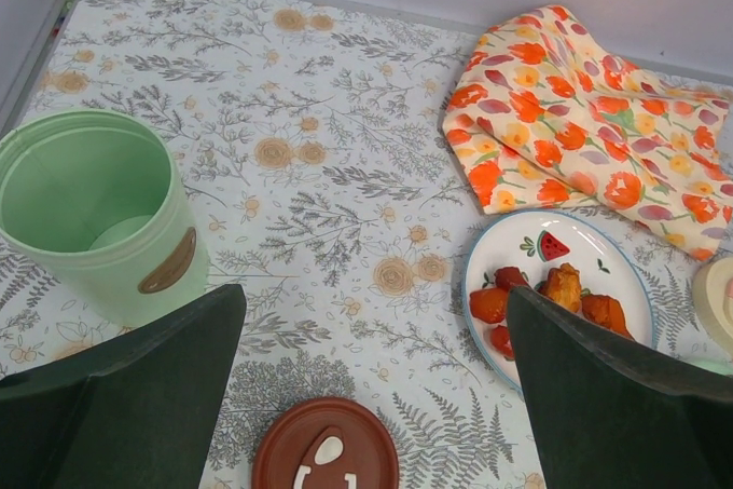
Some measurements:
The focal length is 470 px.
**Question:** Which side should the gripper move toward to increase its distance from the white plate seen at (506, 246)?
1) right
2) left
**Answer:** 2

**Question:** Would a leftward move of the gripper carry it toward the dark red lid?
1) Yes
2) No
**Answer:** 1

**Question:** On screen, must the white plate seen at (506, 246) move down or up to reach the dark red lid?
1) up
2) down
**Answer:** 2

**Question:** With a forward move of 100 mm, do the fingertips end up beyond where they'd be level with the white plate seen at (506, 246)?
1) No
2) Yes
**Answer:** 1

